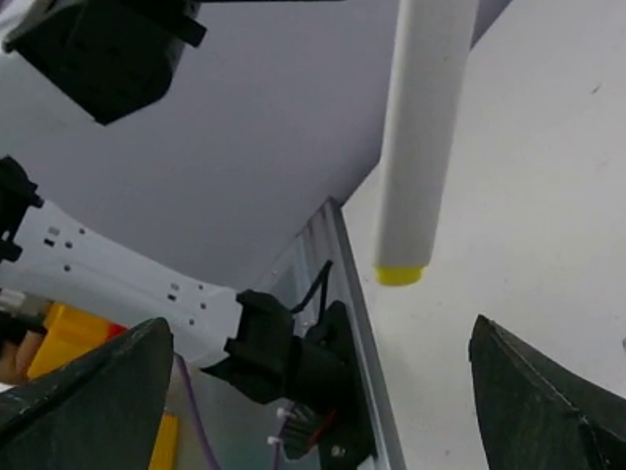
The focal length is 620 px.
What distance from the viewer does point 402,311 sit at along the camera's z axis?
1.998 ft

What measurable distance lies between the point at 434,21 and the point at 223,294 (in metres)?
0.476

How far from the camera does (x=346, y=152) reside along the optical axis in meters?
0.822

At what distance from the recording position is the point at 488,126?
0.617 metres

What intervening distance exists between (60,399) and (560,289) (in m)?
0.418

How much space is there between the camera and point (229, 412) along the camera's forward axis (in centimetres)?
84.5

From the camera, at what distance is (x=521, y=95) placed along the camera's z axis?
59.3cm

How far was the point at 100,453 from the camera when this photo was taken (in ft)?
0.349

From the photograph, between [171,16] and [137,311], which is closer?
[171,16]

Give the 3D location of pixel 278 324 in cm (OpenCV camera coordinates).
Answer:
(-3.2, 8.4, 58.0)

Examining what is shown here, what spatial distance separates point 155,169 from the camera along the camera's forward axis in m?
0.811

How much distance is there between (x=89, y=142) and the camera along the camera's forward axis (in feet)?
2.565

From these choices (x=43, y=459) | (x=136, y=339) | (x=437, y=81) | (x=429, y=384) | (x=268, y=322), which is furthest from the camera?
(x=268, y=322)

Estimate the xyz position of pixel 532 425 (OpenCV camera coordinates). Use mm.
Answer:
(36, 31, 98)

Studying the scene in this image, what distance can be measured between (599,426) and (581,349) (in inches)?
14.36

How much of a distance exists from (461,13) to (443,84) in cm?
1.2

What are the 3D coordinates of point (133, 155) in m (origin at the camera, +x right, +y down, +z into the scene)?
(-0.227, -0.100, 0.797)

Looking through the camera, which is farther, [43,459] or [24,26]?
[24,26]

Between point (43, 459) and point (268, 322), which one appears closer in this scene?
point (43, 459)

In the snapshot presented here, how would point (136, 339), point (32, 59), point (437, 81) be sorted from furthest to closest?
1. point (32, 59)
2. point (136, 339)
3. point (437, 81)

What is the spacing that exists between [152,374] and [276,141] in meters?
0.685

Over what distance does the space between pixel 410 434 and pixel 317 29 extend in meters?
0.465

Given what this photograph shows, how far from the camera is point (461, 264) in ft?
1.846
